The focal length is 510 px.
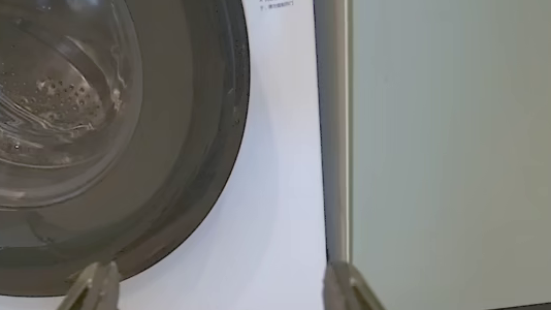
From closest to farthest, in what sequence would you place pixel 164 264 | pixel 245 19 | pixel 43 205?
1. pixel 245 19
2. pixel 43 205
3. pixel 164 264

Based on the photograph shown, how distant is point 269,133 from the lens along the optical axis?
518 mm

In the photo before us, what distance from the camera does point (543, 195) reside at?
0.613 m

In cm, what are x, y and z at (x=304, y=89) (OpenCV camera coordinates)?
(2.6, -6.3, 50.4)

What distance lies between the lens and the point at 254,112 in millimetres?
504

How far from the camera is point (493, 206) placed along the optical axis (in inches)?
23.99

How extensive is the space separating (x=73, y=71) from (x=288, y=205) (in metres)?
0.262

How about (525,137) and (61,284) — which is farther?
(525,137)

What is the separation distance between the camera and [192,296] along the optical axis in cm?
60.2

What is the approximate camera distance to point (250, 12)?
464 millimetres

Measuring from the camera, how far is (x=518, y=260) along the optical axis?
0.653 m

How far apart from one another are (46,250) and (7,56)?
0.671 ft

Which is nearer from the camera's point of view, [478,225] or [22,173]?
[22,173]

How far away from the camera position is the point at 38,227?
0.517 meters

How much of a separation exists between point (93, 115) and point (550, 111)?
0.473 meters

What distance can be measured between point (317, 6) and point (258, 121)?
118 millimetres

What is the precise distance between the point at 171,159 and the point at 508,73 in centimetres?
34.5

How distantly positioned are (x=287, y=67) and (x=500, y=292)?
0.421 m

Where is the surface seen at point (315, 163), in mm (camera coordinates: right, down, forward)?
(40, 10, 543)

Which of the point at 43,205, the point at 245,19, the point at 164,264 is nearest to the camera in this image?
the point at 245,19

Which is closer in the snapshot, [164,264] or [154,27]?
[154,27]

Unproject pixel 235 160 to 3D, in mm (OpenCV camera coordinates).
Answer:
(-39, 5, 483)

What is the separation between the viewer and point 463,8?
50.5cm
